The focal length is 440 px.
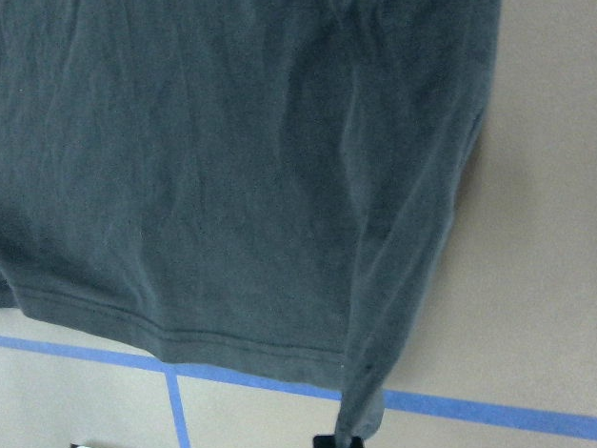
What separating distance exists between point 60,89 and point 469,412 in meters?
0.297

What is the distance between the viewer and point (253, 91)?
0.703ft

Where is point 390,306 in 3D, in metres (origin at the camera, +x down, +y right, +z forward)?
(0.035, 0.039, 0.188)

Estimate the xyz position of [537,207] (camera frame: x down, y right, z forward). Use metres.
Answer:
(-0.006, 0.091, 0.167)

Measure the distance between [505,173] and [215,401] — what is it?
212mm

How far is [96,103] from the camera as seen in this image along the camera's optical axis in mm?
268

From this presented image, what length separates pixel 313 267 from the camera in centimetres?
21.8

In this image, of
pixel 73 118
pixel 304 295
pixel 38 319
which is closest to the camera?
pixel 304 295

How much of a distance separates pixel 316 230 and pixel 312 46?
0.084 meters

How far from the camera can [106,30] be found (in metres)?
0.252

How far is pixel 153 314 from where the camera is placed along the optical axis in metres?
0.273

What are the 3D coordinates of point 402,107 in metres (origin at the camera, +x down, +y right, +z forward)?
(-0.048, 0.043, 0.183)

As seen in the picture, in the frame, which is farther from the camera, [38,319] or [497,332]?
[38,319]

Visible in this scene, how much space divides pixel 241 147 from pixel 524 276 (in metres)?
0.142

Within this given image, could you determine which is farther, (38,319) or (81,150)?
(38,319)

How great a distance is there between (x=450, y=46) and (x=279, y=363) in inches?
6.87

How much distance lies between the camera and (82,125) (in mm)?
277

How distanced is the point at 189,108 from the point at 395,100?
111mm

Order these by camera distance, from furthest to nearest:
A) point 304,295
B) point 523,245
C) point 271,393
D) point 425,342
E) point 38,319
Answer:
1. point 38,319
2. point 271,393
3. point 304,295
4. point 425,342
5. point 523,245

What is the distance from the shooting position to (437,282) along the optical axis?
19.2 centimetres

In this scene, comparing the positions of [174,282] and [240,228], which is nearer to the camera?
[240,228]

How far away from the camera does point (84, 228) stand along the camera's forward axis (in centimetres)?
29.5

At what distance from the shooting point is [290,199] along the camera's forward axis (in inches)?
8.53
